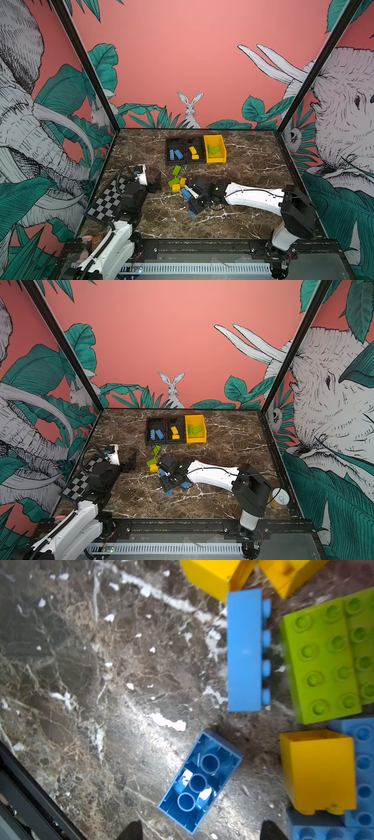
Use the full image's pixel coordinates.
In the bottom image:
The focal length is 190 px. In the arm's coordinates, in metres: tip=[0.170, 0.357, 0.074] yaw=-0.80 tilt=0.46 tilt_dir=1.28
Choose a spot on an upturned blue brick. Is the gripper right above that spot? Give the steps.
Upturned blue brick: pixel (199, 781)
Where the gripper would land: (211, 796)
Gap right in the picture ≈ -0.008 m
Gap up in the picture ≈ 0.008 m
Picture right, in the arm's axes = (cos(yaw), sin(yaw)) = (cos(-0.80), sin(-0.80)) = (0.697, -0.717)
Picture up, in the arm's axes = (-sin(yaw), cos(yaw)) = (0.717, 0.697)
Move = gap right · picture right + gap up · picture up = -0.008 · (0.697, -0.717) + 0.008 · (0.717, 0.697) = (0.000, 0.011) m
Goal = tip + move = (0.170, 0.357) + (0.000, 0.011) = (0.170, 0.368) m
Distance to move = √(0.000² + 0.011²) = 0.011 m
Lined up (within 0.02 m)? 0.011 < 0.02, so yes
